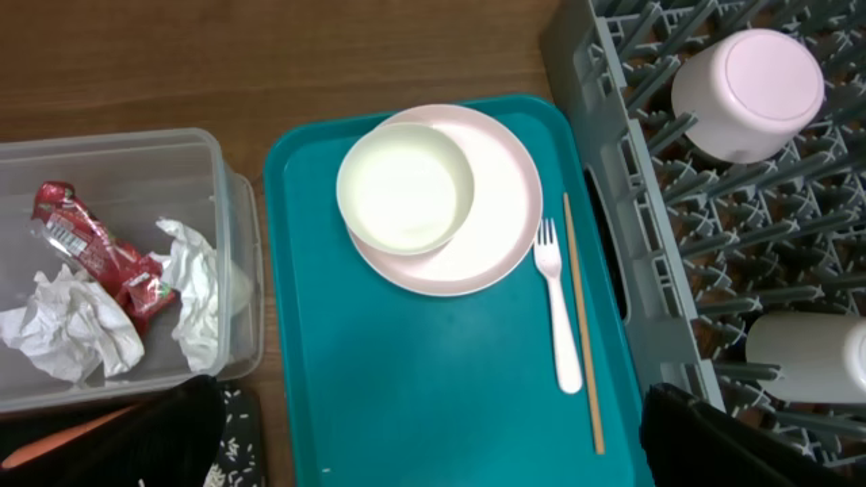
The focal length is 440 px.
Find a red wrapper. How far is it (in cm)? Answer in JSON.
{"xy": [127, 272], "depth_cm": 36.2}
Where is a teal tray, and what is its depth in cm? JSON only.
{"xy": [428, 403], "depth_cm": 38.9}
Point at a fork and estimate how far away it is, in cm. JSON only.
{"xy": [545, 249], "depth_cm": 41.7}
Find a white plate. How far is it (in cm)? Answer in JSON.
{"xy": [458, 269], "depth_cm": 41.0}
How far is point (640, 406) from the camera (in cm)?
38.5
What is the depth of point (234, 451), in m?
0.372
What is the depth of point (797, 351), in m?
0.335
